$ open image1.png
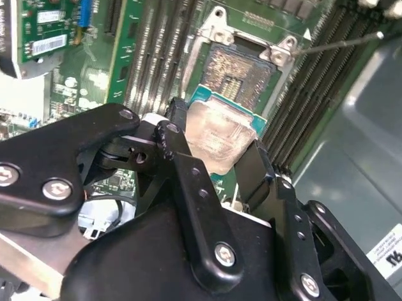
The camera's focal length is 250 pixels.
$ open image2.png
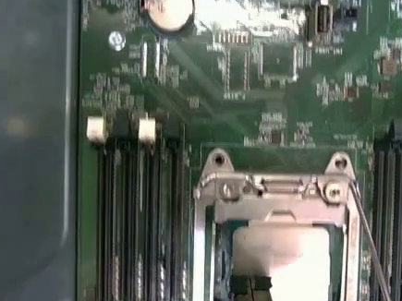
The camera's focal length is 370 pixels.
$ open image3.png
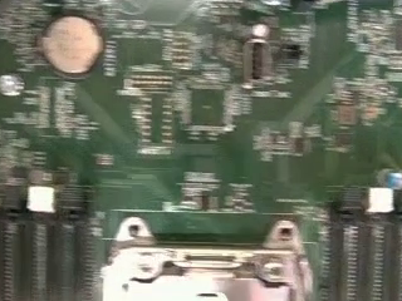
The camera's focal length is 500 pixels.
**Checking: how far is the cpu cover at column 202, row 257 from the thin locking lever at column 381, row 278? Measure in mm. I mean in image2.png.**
around 83 millimeters

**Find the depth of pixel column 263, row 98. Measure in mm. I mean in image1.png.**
around 204 millimeters

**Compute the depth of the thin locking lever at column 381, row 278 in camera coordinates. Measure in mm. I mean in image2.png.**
around 163 millimeters

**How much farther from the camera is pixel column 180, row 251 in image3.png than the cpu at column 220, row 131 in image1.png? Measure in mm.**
36 millimeters

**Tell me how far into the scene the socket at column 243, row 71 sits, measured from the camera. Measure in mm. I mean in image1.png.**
around 192 millimeters

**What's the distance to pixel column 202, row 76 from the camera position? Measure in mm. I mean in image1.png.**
around 195 millimeters

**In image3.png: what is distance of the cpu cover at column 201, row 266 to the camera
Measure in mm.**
around 178 millimeters

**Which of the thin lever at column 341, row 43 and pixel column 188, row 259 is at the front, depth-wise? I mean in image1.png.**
pixel column 188, row 259

